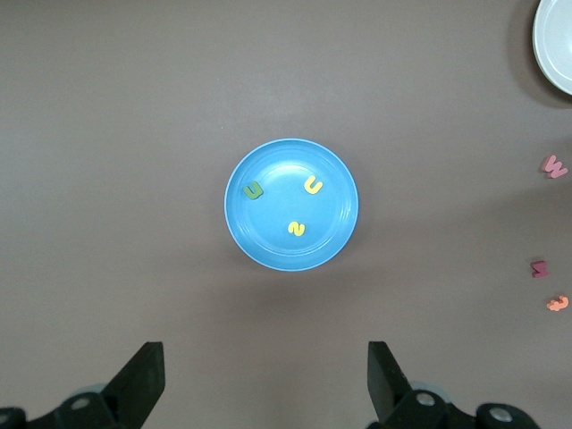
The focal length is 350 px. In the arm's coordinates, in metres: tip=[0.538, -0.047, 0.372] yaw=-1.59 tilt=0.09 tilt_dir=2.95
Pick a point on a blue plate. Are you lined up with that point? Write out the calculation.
Blue plate: pixel (290, 197)
Going straight down, the gripper lands at: (285, 215)
Offset right in the picture ≈ 0.007 m
Offset up in the picture ≈ 0.028 m
Picture right, in the arm's axes = (cos(yaw), sin(yaw)) = (cos(-1.59), sin(-1.59)) = (-0.019, -1.000)
Picture up, in the arm's axes = (-sin(yaw), cos(yaw)) = (1.000, -0.019)
Move = offset right * picture right + offset up * picture up = 0.007 * (-0.019, -1.000) + 0.028 * (1.000, -0.019) = (0.028, -0.008) m
Target = tip + move = (0.538, -0.047) + (0.028, -0.008) = (0.566, -0.055) m
Distance to move = sqrt(0.028^2 + (-0.008)^2) = 0.029 m
Lined up (within 0.02 m)? 0.029 >= 0.02, so no
